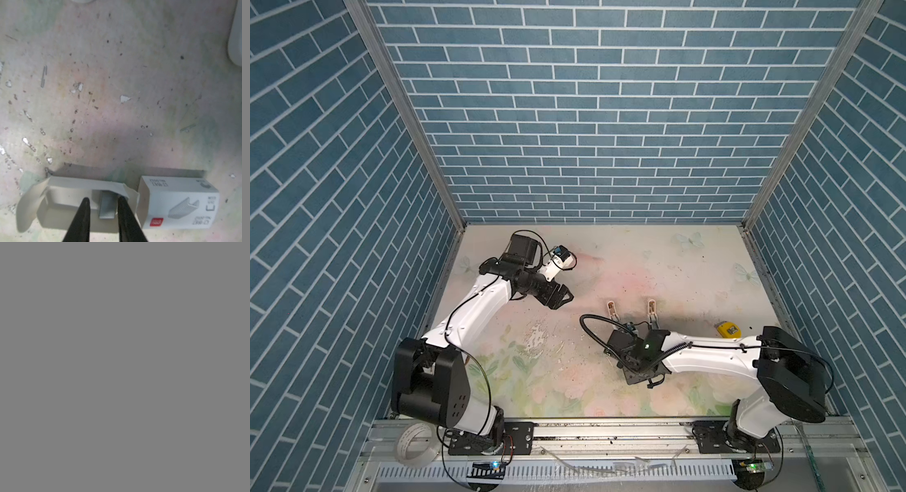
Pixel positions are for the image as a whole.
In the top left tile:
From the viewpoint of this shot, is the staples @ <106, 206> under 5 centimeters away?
no
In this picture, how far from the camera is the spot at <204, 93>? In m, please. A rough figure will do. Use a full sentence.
Measured from the camera, the spot at <204, 93> is 0.11 meters away.
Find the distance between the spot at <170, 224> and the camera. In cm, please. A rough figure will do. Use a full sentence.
The estimated depth of the spot at <170, 224> from the camera is 10 centimeters.
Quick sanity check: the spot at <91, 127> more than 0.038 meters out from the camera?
yes
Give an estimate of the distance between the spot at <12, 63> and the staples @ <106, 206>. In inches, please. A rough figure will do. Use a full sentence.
The distance from the spot at <12, 63> to the staples @ <106, 206> is 4 inches.
